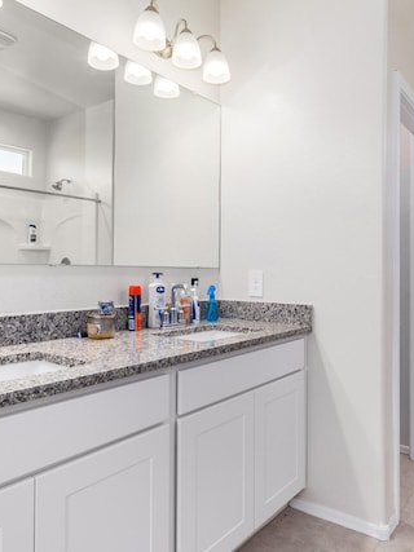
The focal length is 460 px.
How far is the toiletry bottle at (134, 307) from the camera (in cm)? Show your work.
Opposite edges: (134, 284), (134, 331)
Physical size ~ 19.2 cm
Apparent size = 331 - 284 = 47 px
Depth = focal length * physical size / apparent size = 460 * 19.2 / 47 = 187.9 cm
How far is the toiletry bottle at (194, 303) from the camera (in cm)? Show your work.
Opposite edges: (194, 277), (196, 323)
Physical size ~ 22.0 cm
Apparent size = sqrt((196 - 194)**2 + (323 - 277)**2) = 46 px
Depth = focal length * physical size / apparent size = 460 * 22.0 / 46 = 220.0 cm
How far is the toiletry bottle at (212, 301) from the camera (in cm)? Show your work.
Opposite edges: (211, 284), (211, 322)
Physical size ~ 18.6 cm
Apparent size = 322 - 284 = 38 px
Depth = focal length * physical size / apparent size = 460 * 18.6 / 38 = 225.2 cm
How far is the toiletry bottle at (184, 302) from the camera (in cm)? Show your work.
Opposite edges: (183, 284), (186, 325)
Physical size ~ 19.0 cm
Apparent size = sqrt((186 - 183)**2 + (325 - 284)**2) = 41 px
Depth = focal length * physical size / apparent size = 460 * 19.0 / 41 = 213.2 cm
